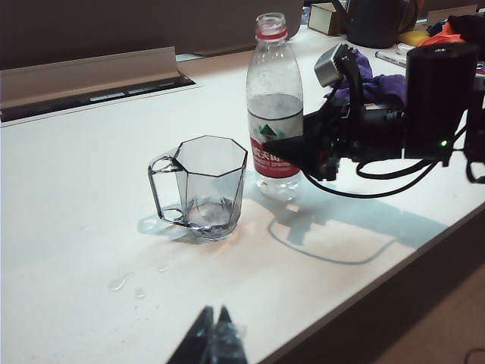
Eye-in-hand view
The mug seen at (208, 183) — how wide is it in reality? approximately 102 millimetres
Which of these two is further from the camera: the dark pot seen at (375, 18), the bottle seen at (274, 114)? the dark pot
